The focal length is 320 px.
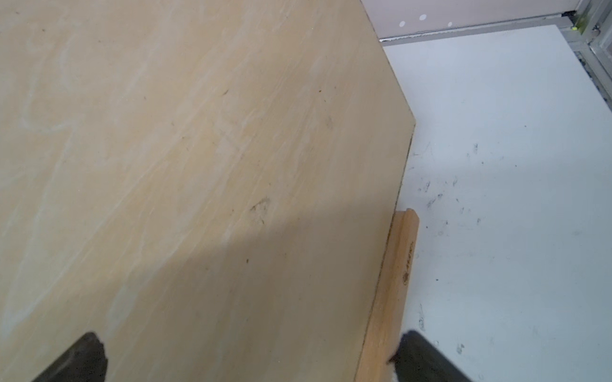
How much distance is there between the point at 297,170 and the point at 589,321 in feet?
0.909

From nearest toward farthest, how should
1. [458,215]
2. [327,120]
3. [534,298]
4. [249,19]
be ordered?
[249,19]
[327,120]
[534,298]
[458,215]

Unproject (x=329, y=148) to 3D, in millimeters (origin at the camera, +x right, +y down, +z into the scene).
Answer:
(15, -29, 228)

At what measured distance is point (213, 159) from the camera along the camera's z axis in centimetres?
14.7

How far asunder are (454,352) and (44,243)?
0.315 meters

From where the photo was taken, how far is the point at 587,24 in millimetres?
502

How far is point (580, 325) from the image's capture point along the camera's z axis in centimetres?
30.9

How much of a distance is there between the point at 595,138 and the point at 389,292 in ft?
0.939

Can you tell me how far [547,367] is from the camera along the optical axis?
297 millimetres

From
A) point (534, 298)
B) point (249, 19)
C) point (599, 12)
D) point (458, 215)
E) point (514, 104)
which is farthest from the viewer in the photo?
point (599, 12)

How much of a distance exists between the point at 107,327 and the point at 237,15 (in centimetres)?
14.6

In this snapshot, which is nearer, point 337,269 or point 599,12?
point 337,269

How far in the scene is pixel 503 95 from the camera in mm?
431

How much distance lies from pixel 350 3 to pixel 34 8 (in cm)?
22.2

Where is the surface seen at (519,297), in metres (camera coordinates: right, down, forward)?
(0.180, 0.085, 0.322)

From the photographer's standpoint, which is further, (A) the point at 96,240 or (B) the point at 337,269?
(B) the point at 337,269

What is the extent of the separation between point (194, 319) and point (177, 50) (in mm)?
112

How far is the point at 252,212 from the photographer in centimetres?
16.8

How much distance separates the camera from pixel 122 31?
0.110 meters

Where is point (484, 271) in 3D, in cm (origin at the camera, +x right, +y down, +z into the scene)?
(15.9, 6.7, 33.4)

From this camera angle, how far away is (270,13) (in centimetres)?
17.8

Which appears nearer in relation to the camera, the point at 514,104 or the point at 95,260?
the point at 95,260

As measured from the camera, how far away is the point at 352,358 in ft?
0.823
